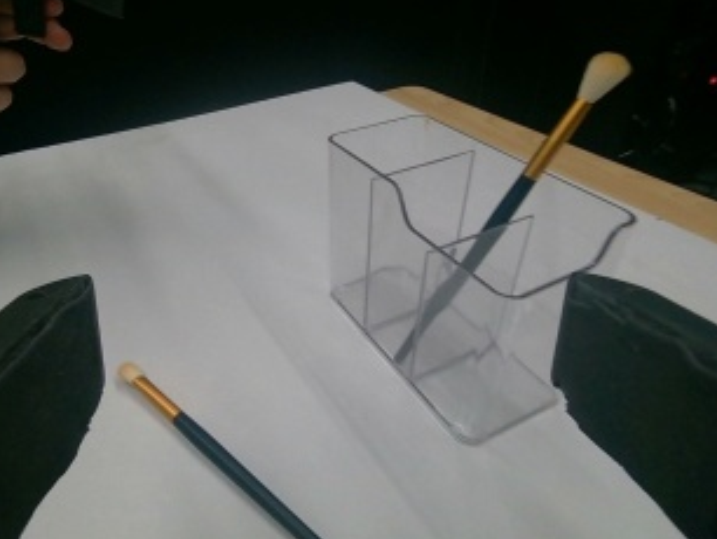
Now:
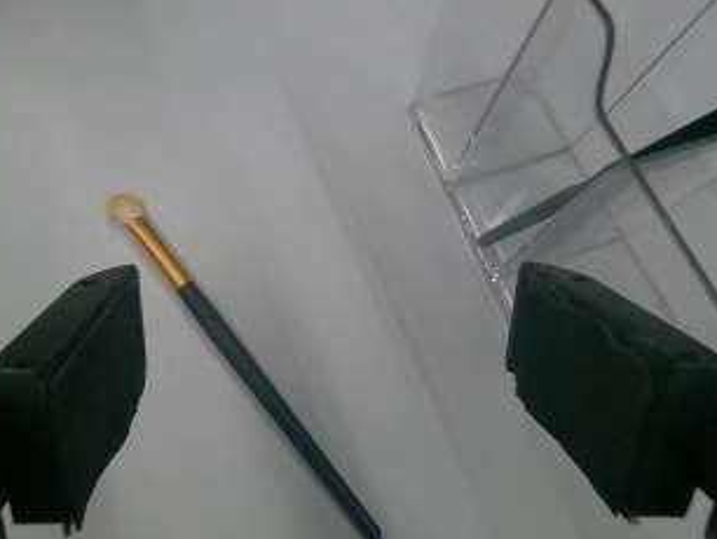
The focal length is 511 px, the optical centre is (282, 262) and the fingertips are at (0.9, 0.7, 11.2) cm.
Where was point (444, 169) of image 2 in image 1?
[361, 325]
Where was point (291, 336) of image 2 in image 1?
[265, 443]
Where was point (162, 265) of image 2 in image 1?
[159, 404]
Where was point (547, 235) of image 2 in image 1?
[430, 339]
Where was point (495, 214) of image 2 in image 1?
[400, 341]
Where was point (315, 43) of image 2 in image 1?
[260, 267]
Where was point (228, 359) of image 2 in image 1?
[214, 462]
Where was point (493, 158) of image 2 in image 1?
[390, 309]
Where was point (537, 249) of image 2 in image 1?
[428, 350]
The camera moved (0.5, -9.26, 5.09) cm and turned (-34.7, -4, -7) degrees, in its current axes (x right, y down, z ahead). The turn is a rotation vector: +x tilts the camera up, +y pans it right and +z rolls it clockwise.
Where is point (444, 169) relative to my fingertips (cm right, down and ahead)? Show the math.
Match in image 1: (361, 325)
Lens distortion: small
Corrected for the turn = (361, 325) rotated by (34.7, 4, 7) degrees = (422, 7)
Shift in y = 7 − 169 = -162 px
Pixels from centre = 7 − 262 = -255 px
Depth = (focal length × move down − pixels from centre × move ahead) / shift = (511 × (-9.26) − (-255) × 5.09) / (-162) = (-4731.86 − (-1297.95)) / (-162) = -3433.91 / (-162) = 21.2 cm
Right of the camera = (x − centre x) × depth / focal length = (444 − 282) × 21.2 / 511 = 6.7 cm
Down from the camera = (y − centre y) × depth / focal length = (169 − 262) × 21.2 / 511 = -3.9 cm
Offset = (right, down, depth) − fingertips = (6.7, -3.9, 21.2) − (0.9, 0.7, 11.2) = (5.8, -4.6, 10.0) cm
Would the fingertips close on that exact spot? no
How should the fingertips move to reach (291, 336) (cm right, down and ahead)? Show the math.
Match in image 1: (265, 443)
Lens distortion: small
Corrected for the turn = (265, 443) rotated by (34.7, 4, 7) degrees = (299, 123)
Shift in y = 123 − 336 = -213 px
Pixels from centre = 123 − 262 = -139 px
Depth = (focal length × move down − pixels from centre × move ahead) / shift = (511 × (-9.26) − (-139) × 5.09) / (-213) = (-4731.86 − (-707.51)) / (-213) = -4024.35 / (-213) = 18.9 cm
Right of the camera = (x − centre x) × depth / focal length = (291 − 282) × 18.9 / 511 = 0.3 cm
Down from the camera = (y − centre y) × depth / focal length = (336 − 262) × 18.9 / 511 = 2.7 cm
Offset = (right, down, depth) − fingertips = (0.3, 2.7, 18.9) − (0.9, 0.7, 11.2) = (-0.6, 2.0, 7.7) cm
Would the fingertips close on that exact spot? no
